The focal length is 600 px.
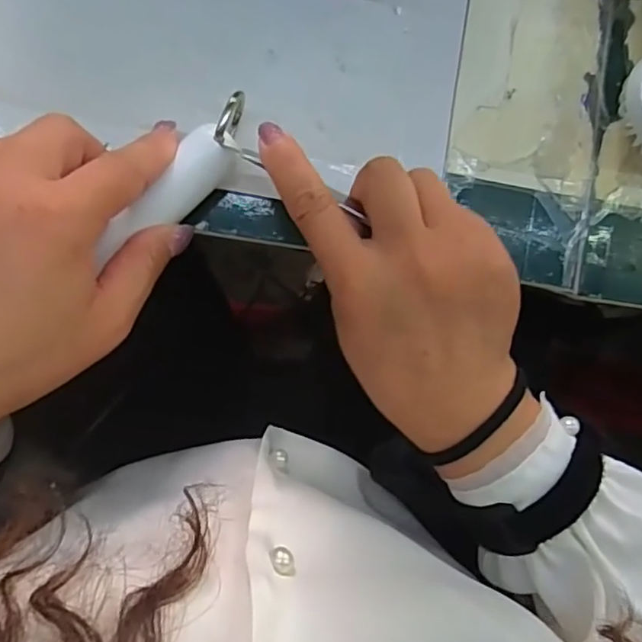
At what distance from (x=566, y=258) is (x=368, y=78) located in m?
0.140

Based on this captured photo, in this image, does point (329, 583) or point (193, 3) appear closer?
point (329, 583)

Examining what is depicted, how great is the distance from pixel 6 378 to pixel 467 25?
265 mm

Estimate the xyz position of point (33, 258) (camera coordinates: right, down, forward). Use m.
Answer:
(-0.096, -0.022, 0.213)

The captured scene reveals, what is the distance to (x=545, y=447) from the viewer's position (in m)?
0.254

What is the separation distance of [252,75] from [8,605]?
0.779 ft

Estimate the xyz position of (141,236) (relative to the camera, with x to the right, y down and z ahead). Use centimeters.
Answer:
(-7.6, -3.7, 26.3)

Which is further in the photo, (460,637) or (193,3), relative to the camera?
(193,3)

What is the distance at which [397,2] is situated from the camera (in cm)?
29.7

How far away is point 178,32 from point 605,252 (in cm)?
24.5

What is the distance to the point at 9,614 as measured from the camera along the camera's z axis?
6.98 inches

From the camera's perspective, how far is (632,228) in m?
0.306

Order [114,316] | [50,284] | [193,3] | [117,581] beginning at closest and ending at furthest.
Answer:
[117,581] → [50,284] → [114,316] → [193,3]

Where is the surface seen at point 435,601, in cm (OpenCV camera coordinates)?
(4.2, 10.1, 21.6)

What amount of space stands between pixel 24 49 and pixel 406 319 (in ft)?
0.732

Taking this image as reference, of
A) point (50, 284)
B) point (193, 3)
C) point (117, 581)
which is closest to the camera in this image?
point (117, 581)

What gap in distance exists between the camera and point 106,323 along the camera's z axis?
0.241 m

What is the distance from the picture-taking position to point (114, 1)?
0.959ft

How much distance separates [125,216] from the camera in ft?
0.878

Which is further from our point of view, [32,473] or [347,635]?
[32,473]

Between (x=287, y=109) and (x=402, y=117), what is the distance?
0.058 meters

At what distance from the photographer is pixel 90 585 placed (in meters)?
0.192

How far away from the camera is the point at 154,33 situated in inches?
11.62
